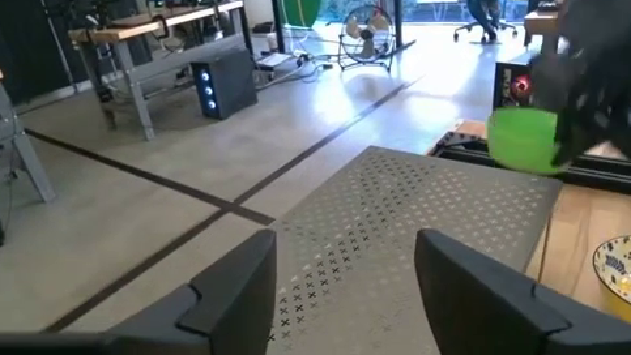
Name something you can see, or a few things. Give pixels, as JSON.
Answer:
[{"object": "perforated grey rack", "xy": [413, 226]}]

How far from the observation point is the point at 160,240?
205.5 centimetres

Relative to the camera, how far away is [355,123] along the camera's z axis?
3043 mm

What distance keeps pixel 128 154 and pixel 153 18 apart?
41.49 inches

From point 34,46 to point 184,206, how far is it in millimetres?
2895

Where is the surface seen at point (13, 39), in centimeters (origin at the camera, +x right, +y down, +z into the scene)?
(-276.0, -126.0, 378.9)

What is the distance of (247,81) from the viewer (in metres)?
3.639

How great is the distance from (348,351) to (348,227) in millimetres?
136

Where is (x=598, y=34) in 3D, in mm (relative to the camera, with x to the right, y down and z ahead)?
(233, -118, 348)

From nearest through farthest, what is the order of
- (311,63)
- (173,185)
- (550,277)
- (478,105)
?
1. (550,277)
2. (173,185)
3. (478,105)
4. (311,63)

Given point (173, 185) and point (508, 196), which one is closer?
point (508, 196)

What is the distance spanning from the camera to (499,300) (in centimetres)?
6.9

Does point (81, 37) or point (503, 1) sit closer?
point (81, 37)

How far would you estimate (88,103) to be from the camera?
435.6 cm

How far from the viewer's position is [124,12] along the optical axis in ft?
11.779

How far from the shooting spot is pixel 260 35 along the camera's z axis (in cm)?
479.6

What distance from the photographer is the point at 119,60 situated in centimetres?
304.1

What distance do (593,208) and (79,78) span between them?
4770 millimetres
